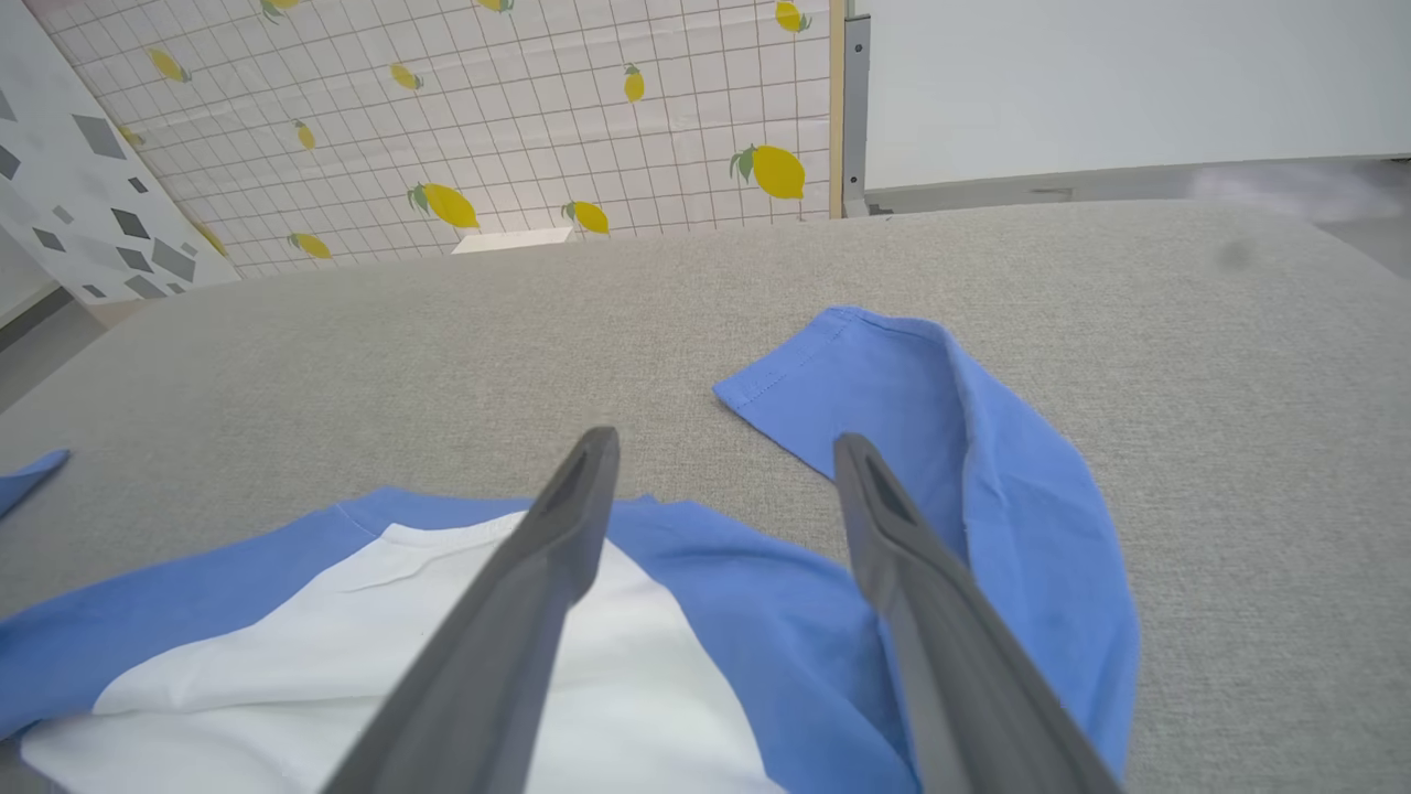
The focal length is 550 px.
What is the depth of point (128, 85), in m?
0.857
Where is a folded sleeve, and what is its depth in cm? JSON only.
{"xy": [992, 441], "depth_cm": 21.9}
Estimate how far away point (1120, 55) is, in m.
0.846
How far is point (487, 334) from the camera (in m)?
0.358
